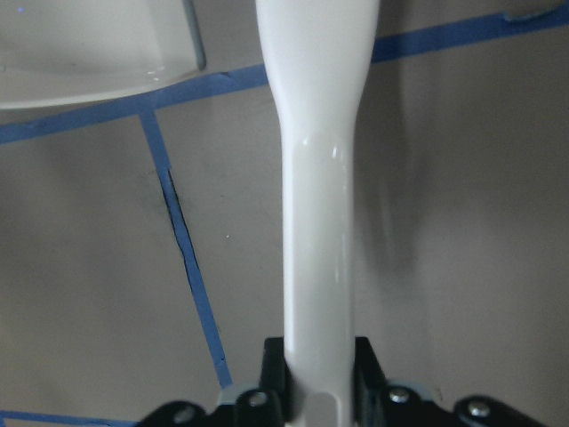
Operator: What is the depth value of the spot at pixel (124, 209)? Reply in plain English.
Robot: The camera sees the spot at pixel (124, 209) at a depth of 24.7 cm.
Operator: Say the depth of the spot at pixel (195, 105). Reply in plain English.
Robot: The spot at pixel (195, 105) appears at a camera distance of 21.3 cm.
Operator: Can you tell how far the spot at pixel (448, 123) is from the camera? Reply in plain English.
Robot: The camera is separated from the spot at pixel (448, 123) by 18.7 cm.
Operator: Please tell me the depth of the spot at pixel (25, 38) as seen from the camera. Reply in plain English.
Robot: Looking through the camera, the spot at pixel (25, 38) is about 22.0 cm away.
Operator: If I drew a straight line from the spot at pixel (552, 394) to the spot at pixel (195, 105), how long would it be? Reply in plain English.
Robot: The direct distance between the spot at pixel (552, 394) and the spot at pixel (195, 105) works out to 24.8 cm.
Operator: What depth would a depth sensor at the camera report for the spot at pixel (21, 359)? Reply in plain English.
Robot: The spot at pixel (21, 359) lies at roughly 32.3 cm from the camera.
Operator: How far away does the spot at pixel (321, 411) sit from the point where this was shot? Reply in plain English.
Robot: From where the picture was taken, the spot at pixel (321, 411) is about 13.3 cm away.
